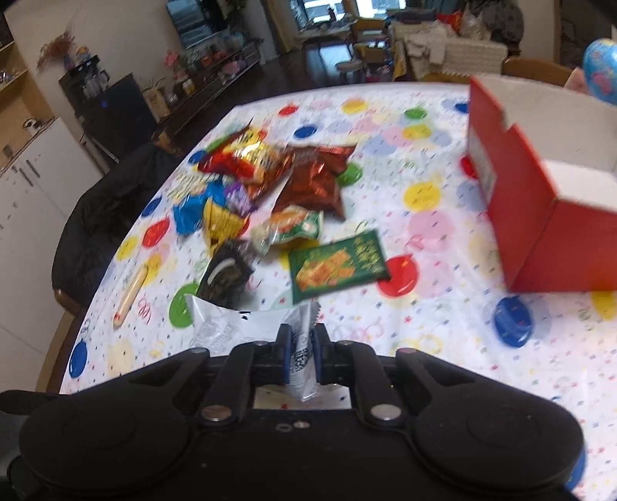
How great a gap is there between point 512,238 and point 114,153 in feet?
8.00

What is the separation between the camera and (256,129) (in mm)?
474

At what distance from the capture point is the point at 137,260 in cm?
33.1

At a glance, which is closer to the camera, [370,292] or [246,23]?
[370,292]

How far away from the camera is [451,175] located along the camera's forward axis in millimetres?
293

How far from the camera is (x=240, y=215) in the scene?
31.9 centimetres

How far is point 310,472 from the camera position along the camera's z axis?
0.128 ft

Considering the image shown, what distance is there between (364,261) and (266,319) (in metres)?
0.12

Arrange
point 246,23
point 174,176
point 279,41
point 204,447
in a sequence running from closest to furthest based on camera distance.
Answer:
point 204,447
point 174,176
point 246,23
point 279,41

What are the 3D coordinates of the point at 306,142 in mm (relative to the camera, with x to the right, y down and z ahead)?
(-2, -159, 403)

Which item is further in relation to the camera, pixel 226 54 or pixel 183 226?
pixel 226 54

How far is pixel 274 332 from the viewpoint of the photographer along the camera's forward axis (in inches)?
5.30

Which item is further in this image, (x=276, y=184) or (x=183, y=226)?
(x=276, y=184)

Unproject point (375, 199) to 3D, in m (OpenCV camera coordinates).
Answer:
(0.070, -0.053, 0.294)

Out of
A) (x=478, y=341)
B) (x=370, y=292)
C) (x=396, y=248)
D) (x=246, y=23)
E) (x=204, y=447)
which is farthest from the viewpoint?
(x=246, y=23)

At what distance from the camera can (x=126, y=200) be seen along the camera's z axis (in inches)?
20.17

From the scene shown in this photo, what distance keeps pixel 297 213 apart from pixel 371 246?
0.242ft

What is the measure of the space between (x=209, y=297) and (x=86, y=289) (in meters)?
0.33

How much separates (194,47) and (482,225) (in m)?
3.77

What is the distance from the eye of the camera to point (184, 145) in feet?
7.41

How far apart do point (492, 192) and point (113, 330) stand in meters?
0.43

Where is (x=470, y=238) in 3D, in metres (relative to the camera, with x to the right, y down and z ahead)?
(0.149, -0.013, 0.236)

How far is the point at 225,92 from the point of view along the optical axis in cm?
307.4
